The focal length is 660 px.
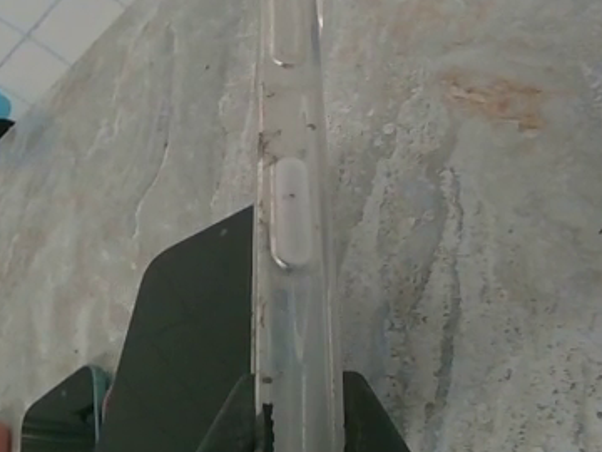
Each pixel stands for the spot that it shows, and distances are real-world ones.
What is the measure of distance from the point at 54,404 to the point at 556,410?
0.882 ft

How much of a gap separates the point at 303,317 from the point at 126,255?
0.321 metres

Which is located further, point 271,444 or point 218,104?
point 218,104

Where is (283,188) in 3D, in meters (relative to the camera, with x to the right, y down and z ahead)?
(-0.003, -0.006, 0.095)

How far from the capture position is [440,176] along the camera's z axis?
0.262 metres

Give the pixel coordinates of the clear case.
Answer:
(293,104)

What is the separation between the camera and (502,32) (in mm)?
266

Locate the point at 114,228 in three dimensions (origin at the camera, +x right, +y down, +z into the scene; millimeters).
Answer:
(-117, 1, 409)

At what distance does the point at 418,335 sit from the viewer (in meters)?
0.245

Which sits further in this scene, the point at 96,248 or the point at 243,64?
the point at 96,248

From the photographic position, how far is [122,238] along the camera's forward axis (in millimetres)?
398

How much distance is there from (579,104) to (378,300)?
0.104 meters

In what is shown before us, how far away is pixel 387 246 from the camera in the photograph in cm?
26.7

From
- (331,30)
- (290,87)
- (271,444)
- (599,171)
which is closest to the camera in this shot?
(271,444)

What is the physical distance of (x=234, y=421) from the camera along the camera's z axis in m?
0.079

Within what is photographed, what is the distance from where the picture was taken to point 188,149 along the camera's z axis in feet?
1.266

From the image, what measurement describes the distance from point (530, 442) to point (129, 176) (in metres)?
0.295

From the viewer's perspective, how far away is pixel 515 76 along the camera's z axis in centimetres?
25.5
